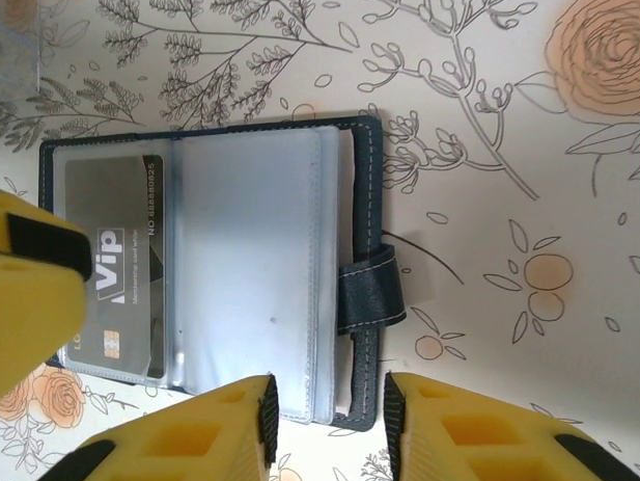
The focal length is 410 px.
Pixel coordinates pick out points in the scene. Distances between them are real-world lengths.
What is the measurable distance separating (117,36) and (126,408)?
6.36 inches

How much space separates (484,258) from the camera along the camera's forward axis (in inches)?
4.84

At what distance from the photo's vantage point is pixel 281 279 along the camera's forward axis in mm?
140

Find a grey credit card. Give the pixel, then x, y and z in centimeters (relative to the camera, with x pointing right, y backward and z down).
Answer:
(116, 269), at (-8.1, -16.3, 1.2)

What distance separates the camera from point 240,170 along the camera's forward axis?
0.146m

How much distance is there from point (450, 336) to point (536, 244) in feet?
0.124

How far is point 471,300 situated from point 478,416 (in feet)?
0.193

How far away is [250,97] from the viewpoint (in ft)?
0.497

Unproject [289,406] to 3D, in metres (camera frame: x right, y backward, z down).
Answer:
(-0.010, -0.138, 0.056)

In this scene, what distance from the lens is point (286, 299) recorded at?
0.458ft

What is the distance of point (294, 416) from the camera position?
137 millimetres

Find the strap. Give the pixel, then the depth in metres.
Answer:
(370,290), 0.127 metres

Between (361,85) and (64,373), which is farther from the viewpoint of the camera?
(64,373)

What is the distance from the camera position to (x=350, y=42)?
0.137 metres

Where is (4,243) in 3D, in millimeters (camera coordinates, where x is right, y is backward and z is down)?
(-87, -112, 1)

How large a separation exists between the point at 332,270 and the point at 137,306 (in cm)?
8.3

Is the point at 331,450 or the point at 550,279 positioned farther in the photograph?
the point at 331,450

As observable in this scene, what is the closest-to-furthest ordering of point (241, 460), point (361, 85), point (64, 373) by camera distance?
point (241, 460) → point (361, 85) → point (64, 373)

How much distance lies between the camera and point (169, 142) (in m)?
0.156
